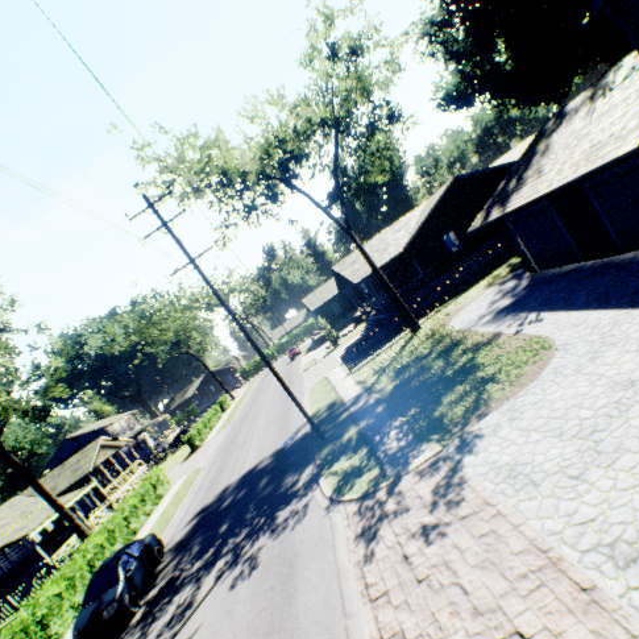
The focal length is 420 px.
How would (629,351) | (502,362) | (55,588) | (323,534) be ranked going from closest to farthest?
(629,351) → (323,534) → (502,362) → (55,588)

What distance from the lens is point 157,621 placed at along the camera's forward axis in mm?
12026

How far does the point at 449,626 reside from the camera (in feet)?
18.4

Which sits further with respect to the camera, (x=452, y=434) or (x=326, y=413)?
(x=326, y=413)

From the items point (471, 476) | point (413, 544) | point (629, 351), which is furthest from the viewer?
point (629, 351)

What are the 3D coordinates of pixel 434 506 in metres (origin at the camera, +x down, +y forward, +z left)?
(3.98, 8.50, -2.43)

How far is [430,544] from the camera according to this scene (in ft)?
24.5

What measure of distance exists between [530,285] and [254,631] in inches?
686

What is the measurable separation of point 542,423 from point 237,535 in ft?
35.2

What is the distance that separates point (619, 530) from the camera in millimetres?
5422

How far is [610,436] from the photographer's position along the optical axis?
23.5ft

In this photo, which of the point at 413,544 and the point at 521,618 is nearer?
the point at 521,618

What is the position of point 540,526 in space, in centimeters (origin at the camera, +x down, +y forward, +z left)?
(333, 634, -355)

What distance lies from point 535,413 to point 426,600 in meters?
5.06

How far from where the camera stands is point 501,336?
15.5m

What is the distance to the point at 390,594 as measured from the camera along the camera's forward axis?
6958mm

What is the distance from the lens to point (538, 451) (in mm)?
8075

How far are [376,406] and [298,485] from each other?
14.9 ft

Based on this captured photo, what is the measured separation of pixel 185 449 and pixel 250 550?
130 feet

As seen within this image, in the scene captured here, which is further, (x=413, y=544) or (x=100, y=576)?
(x=100, y=576)

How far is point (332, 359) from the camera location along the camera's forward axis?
126ft

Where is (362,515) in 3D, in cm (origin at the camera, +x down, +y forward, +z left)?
(490, 1001, -109)

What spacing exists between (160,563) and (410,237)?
26217mm
